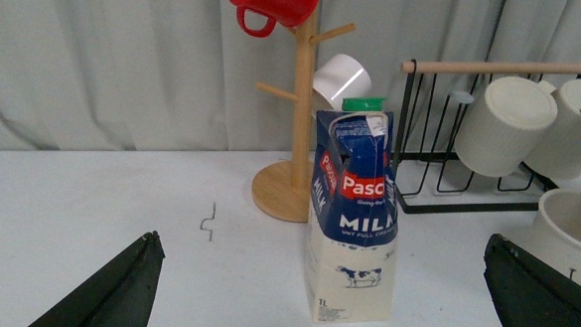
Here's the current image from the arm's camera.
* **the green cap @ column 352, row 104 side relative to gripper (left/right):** right
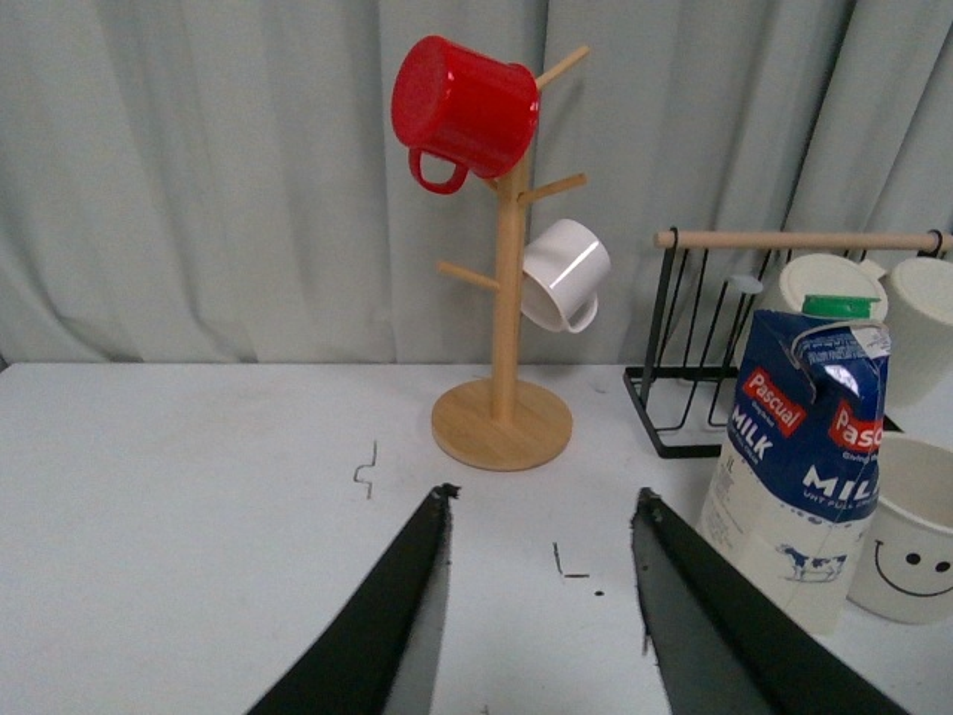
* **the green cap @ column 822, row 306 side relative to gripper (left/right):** right
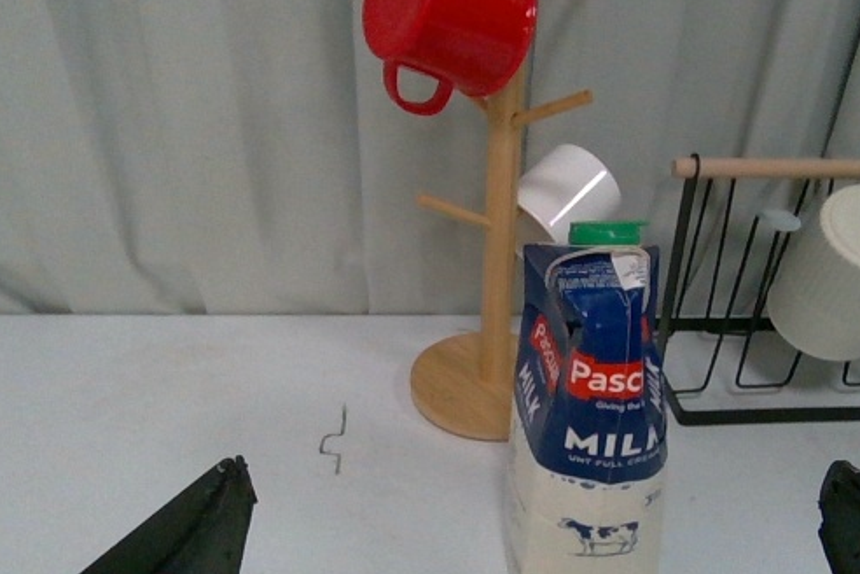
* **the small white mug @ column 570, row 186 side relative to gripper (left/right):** right
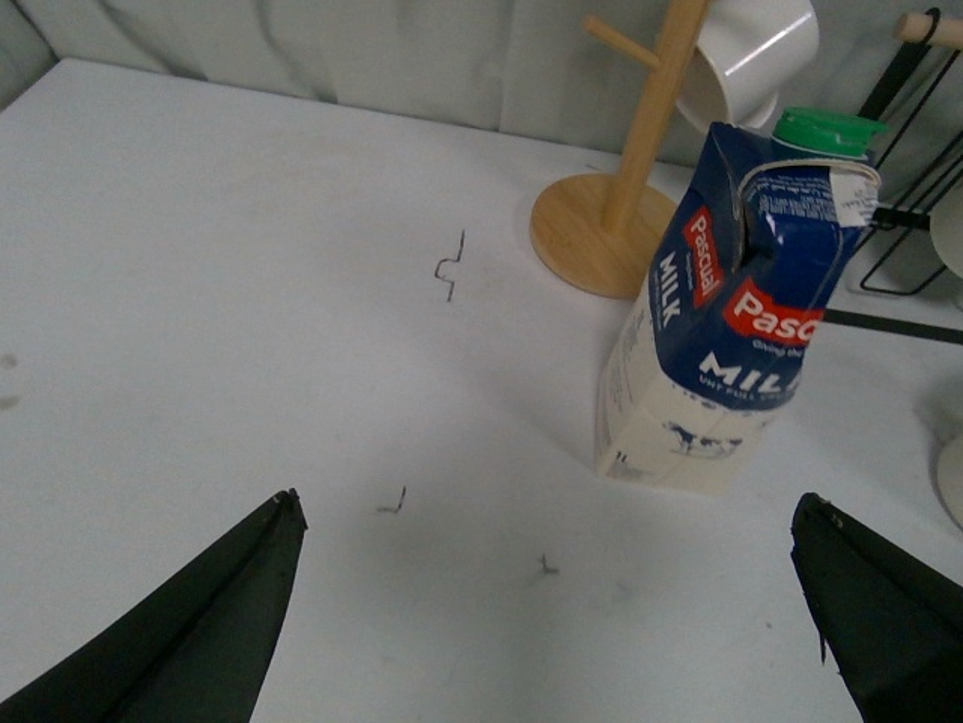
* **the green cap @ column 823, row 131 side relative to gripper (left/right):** right
